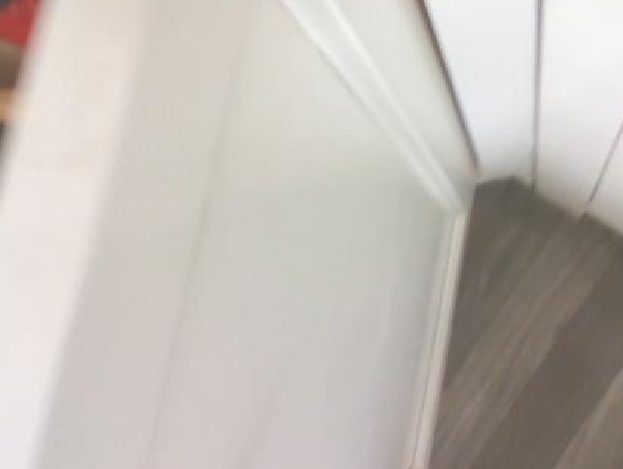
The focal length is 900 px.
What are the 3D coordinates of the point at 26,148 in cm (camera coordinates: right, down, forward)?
(-5.1, -1.6, 16.4)

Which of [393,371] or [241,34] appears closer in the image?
[241,34]

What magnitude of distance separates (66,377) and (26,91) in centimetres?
5.2

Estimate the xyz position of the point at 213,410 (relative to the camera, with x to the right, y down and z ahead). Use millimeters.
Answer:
(-27, 49, 257)

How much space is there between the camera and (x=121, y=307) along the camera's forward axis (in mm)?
175

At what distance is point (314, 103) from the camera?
11.81 inches

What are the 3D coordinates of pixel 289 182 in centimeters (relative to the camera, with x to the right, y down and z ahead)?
(-0.7, -1.7, 28.9)

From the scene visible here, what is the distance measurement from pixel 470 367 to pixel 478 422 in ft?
0.180

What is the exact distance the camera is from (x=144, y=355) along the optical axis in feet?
0.618

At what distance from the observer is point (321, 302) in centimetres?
36.3

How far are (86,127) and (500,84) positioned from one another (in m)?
0.406

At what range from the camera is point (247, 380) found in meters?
0.284

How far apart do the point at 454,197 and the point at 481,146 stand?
4.7 cm

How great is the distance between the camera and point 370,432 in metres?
0.544

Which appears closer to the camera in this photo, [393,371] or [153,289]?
[153,289]

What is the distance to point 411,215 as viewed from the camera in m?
0.552

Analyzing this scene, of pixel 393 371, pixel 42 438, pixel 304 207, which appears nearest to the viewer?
pixel 42 438

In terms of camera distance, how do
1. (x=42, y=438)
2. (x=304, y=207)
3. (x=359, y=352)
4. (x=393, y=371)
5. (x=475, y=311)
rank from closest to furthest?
(x=42, y=438) < (x=304, y=207) < (x=359, y=352) < (x=393, y=371) < (x=475, y=311)

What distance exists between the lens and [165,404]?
0.220m

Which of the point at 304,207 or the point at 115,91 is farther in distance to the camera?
the point at 304,207

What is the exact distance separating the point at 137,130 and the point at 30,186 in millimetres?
21

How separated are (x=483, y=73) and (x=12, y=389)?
15.51 inches

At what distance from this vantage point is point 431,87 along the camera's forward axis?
489 millimetres
